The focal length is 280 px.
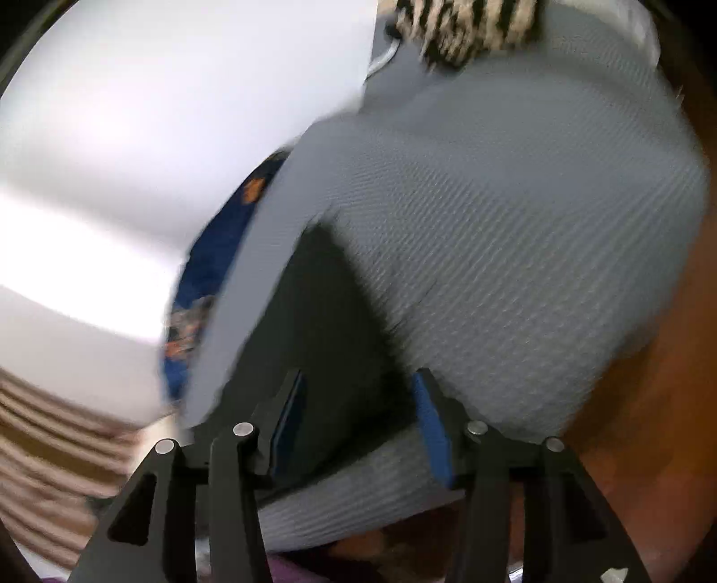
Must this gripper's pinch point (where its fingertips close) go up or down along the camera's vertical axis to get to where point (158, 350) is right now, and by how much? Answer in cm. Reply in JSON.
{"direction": "down", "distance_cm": 13.2}

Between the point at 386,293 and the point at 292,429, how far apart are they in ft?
0.320

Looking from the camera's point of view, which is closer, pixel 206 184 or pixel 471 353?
pixel 471 353

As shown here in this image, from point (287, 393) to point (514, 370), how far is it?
0.089m

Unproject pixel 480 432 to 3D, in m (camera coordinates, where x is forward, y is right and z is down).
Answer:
(0.072, 0.038, 0.039)

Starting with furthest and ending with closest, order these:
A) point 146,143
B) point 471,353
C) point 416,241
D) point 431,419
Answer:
point 146,143 > point 416,241 > point 471,353 > point 431,419

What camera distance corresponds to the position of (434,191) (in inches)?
6.14

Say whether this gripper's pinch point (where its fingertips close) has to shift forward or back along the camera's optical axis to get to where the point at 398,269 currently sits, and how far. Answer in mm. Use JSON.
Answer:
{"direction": "forward", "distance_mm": 31}

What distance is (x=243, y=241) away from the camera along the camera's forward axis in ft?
1.842

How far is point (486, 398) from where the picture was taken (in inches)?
3.88

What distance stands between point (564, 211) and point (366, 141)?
21.8 cm

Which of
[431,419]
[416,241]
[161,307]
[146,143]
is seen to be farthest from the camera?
[161,307]

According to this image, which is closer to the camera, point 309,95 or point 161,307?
point 309,95

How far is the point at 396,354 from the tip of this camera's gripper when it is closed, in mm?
25

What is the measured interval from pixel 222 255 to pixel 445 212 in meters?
0.561

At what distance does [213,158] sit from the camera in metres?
0.502

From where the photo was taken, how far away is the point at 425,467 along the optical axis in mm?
101

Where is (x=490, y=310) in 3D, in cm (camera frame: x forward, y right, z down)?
(11.1, 5.9, 0.3)

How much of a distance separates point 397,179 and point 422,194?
0.036 metres

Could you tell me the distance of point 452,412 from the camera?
8.5 cm

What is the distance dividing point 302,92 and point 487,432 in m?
0.651

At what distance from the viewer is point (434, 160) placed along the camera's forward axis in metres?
0.167

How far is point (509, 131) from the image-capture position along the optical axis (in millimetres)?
138

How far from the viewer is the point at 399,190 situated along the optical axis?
18.2 cm

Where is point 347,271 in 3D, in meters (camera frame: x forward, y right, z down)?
(0.198, -0.006, -0.024)

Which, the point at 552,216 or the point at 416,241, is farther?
the point at 416,241

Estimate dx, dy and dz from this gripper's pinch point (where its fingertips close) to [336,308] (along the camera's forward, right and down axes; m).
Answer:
(0.060, -0.015, -0.034)
